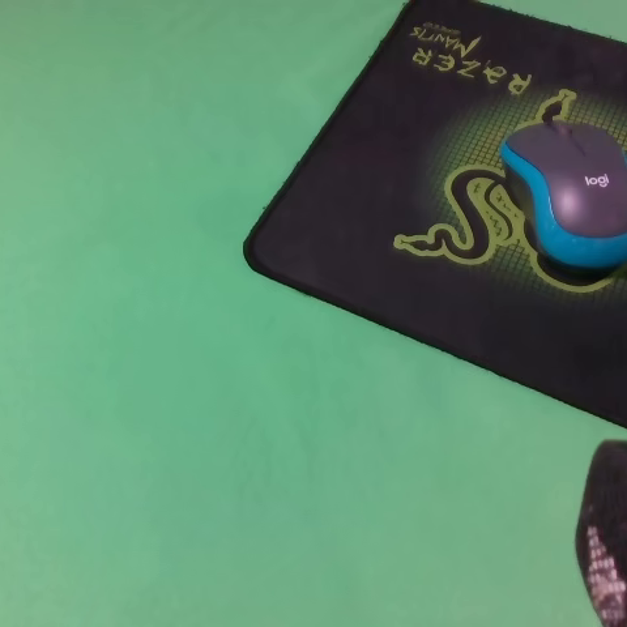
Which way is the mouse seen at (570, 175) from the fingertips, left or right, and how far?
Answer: Roughly 16.9 cm right for the mouse seen at (570, 175).
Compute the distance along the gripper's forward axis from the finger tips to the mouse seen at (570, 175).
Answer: 28.7 cm.
